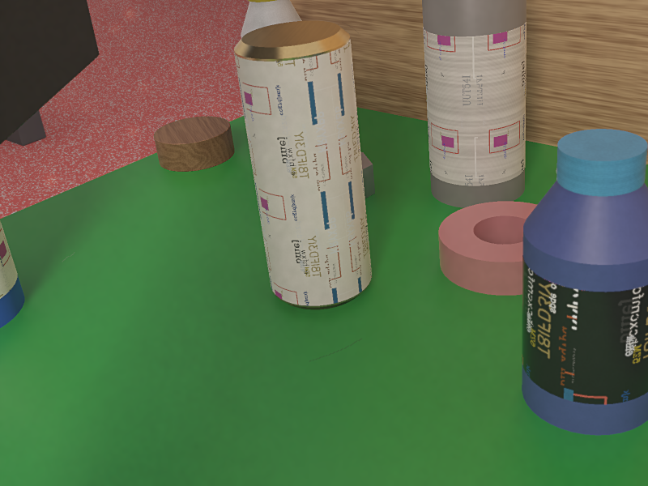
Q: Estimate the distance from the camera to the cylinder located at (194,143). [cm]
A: about 59.0 cm
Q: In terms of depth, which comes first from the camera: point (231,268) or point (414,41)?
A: point (231,268)
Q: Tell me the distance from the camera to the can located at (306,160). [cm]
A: about 37.6 cm
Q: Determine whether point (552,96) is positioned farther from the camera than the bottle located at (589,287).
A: yes
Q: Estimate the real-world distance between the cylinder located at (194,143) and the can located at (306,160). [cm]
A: about 23.2 cm
